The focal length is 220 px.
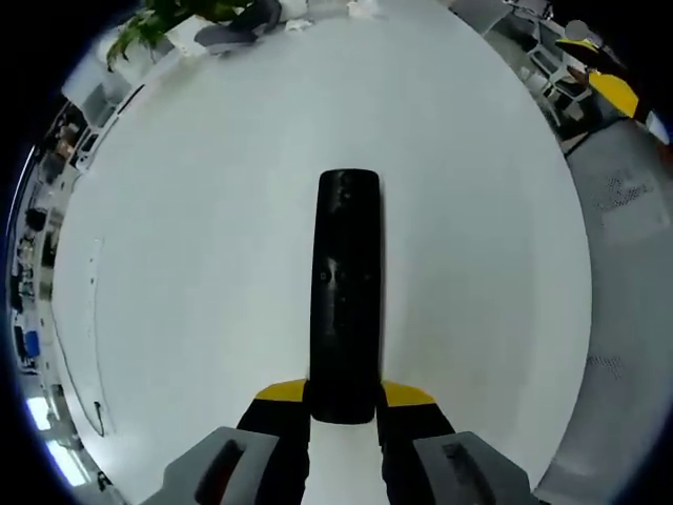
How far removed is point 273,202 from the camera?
139 millimetres

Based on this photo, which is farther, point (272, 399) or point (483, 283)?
point (483, 283)

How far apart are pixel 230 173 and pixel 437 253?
16.4 centimetres

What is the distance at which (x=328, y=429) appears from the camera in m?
0.116

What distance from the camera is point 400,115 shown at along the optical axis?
146 millimetres

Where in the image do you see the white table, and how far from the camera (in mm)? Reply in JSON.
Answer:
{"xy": [188, 242], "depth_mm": 140}

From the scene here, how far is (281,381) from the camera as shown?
12.2 cm

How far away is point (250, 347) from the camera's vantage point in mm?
126

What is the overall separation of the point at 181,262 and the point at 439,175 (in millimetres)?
203

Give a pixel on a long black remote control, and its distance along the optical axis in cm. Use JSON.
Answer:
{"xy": [344, 289], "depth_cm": 10.8}

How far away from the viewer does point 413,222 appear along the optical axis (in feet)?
0.433

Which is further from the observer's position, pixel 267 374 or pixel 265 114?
pixel 265 114

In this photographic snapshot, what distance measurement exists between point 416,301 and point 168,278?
18.7cm

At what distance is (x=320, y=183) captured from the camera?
0.395ft

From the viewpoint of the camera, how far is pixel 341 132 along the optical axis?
14.5 cm

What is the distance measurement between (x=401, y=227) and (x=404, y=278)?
31 mm

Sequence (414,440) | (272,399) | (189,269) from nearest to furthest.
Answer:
(414,440)
(272,399)
(189,269)

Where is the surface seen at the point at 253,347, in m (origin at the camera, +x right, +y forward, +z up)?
(-0.060, 0.126, -0.048)

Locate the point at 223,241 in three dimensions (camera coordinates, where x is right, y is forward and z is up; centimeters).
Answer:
(-8.8, 13.8, 2.1)
